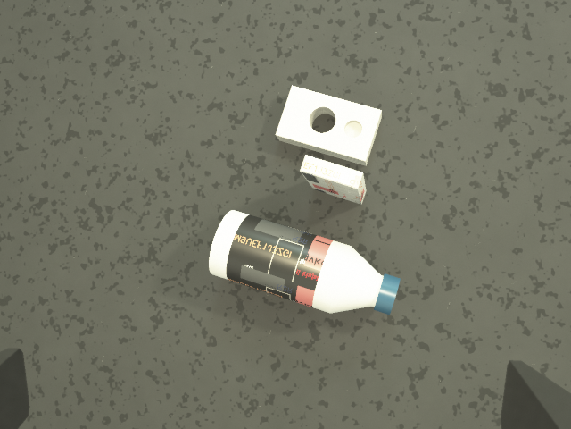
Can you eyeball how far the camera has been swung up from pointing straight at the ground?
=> 12 degrees.
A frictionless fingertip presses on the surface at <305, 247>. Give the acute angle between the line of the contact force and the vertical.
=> 35 degrees.
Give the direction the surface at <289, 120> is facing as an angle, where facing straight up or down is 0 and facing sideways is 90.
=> 0 degrees.
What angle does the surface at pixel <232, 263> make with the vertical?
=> 63 degrees.
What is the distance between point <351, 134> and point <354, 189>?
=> 3 inches.
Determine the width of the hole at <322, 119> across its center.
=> 1 inch.
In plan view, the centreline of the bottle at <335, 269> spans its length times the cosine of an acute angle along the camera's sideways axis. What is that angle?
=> 18 degrees.
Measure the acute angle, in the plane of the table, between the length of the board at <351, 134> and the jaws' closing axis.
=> 17 degrees.
